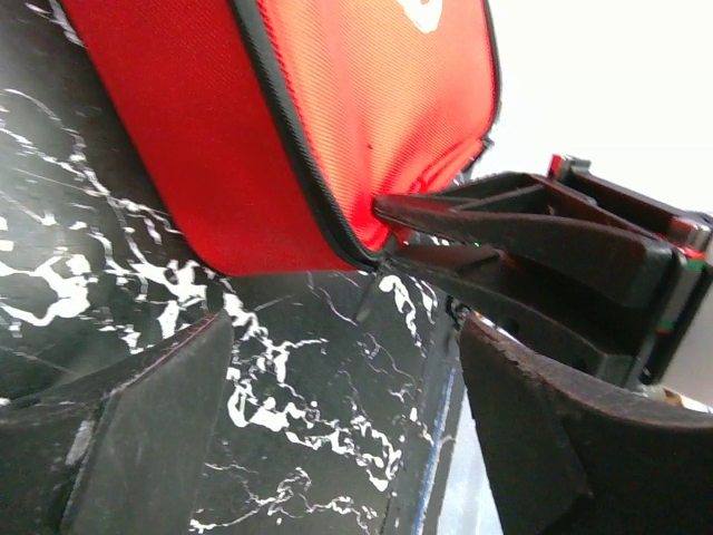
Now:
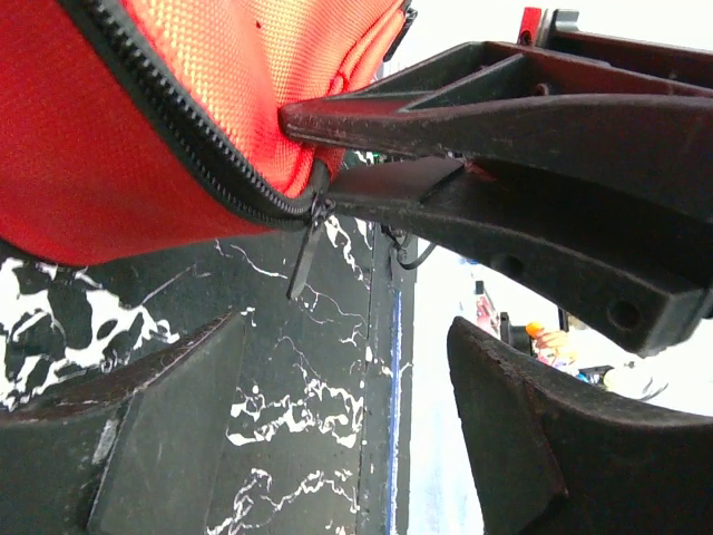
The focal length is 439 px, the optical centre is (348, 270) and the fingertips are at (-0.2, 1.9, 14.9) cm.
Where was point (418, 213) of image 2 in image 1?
[452, 278]
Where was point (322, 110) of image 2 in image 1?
[399, 202]
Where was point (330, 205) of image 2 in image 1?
[394, 262]
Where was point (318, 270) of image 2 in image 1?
[381, 326]
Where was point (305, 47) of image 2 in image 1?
[398, 161]
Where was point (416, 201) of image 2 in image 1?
[453, 270]
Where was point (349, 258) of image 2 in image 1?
[411, 324]
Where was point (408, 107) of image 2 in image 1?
[456, 208]
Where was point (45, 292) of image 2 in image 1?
[204, 286]
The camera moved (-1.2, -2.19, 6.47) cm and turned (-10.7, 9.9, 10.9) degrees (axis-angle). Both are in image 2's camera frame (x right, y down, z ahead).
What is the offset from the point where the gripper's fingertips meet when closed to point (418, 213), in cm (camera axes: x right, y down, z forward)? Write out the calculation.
Same point in image 1: (452, 278)
Lens distortion: small
Corrected for the turn = (452, 278) rotated by (10.7, -9.9, -10.9) degrees = (367, 184)
Shift in x = 367 - 418 = -51 px
Pixels from centre = 367 - 348 = 19 px
Depth = (focal length · move right - pixels from centre · move ahead) / shift = (439 · (-1.2) - 19 · 6.47) / (-51) = (-526.8 - 122.93) / (-51) = -649.73 / (-51) = 12.7 cm
Right of the camera = (x - centre x) · depth / focal length = (418 - 348) · 12.7 / 439 = 2.0 cm
Down from the camera = (y - centre y) · depth / focal length = (213 - 270) · 12.7 / 439 = -1.6 cm
Offset = (right, down, depth) - fingertips = (2.0, -1.6, 12.7) - (-0.2, 1.9, 14.9) = (2.2, -3.5, -2.2) cm
Between the fingers? no
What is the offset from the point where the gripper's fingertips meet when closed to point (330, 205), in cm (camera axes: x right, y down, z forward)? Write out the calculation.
Same point in image 1: (394, 262)
Lens distortion: small
Corrected for the turn = (394, 262) rotated by (10.7, -9.9, -10.9) degrees = (308, 178)
Shift in y = 178 - 205 = -27 px
Pixels from centre = 178 - 270 = -92 px
Depth = (focal length · move down - pixels from centre · move ahead) / shift = (439 · (-2.19) - (-92) · 6.47) / (-27) = (-961.41 - (-595.24)) / (-27) = -366.17 / (-27) = 13.6 cm
Right of the camera = (x - centre x) · depth / focal length = (330 - 348) · 13.6 / 439 = -0.6 cm
Down from the camera = (y - centre y) · depth / focal length = (205 - 270) · 13.6 / 439 = -2.0 cm
Offset = (right, down, depth) - fingertips = (-0.6, -2.0, 13.6) - (-0.2, 1.9, 14.9) = (-0.4, -3.9, -1.3) cm
Between the fingers? no
